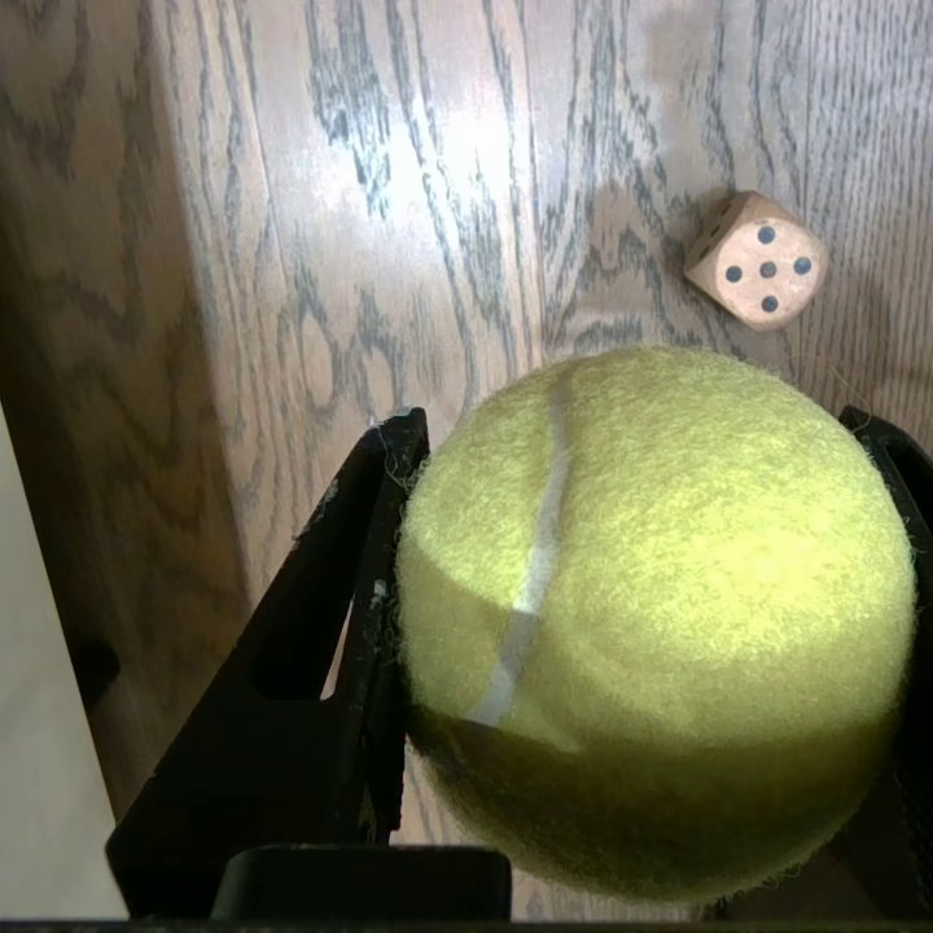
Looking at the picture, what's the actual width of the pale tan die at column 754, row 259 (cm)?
5.5 centimetres
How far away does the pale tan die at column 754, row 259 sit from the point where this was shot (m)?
0.369 metres
